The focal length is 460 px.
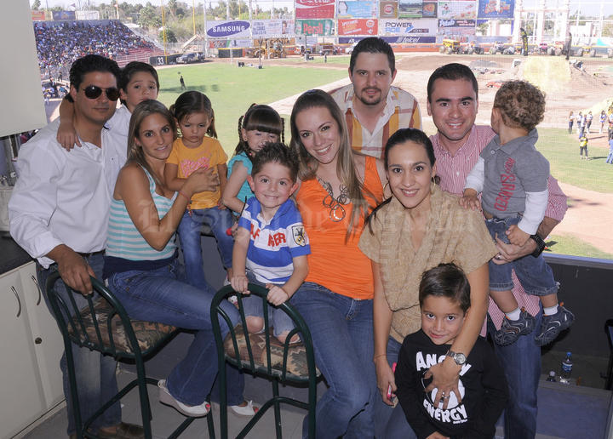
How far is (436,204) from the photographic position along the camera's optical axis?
1596 mm

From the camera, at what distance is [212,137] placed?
255cm

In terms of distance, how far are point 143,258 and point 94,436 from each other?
83 centimetres

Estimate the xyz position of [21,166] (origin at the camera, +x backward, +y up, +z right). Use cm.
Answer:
(-198, 23, -122)

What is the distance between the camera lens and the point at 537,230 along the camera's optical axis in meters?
1.73

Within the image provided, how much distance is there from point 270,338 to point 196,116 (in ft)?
4.08

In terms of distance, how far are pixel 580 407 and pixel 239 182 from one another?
2.24 m

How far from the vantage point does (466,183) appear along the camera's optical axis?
1.79 m

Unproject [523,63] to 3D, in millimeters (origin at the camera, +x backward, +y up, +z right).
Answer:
(-3943, 1331, 1847)

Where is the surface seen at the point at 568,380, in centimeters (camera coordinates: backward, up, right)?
(-280, -98, 158)

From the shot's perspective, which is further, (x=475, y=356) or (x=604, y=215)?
(x=604, y=215)

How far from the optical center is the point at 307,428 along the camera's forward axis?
66.2 inches

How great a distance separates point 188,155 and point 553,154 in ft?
52.9

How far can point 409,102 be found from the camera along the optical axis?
2531 mm

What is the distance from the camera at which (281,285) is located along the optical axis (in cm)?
179

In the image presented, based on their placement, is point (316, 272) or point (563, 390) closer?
point (316, 272)

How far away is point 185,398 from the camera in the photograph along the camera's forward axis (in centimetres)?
187

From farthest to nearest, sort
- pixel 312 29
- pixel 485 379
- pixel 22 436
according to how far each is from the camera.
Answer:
pixel 312 29, pixel 22 436, pixel 485 379

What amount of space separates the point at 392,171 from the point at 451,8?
11.8 feet

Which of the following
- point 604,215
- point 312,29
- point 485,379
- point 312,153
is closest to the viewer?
point 485,379

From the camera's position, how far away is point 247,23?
7977mm

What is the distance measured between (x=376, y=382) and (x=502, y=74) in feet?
12.0

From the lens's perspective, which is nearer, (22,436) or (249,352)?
(249,352)
